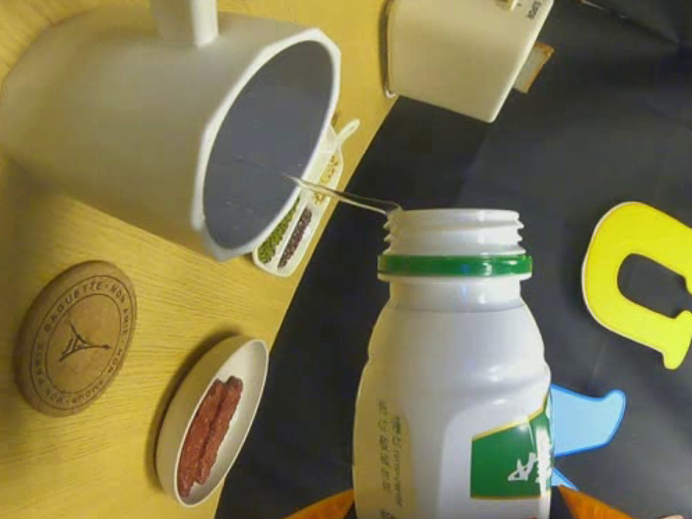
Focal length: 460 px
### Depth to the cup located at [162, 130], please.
About 4.1 in from the camera.

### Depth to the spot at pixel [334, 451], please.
About 27.3 in from the camera.

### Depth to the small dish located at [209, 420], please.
About 13.7 in from the camera.

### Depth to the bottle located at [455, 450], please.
About 3.3 in from the camera.

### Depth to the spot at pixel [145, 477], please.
About 11.9 in from the camera.

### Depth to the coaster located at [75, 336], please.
About 7.7 in from the camera.

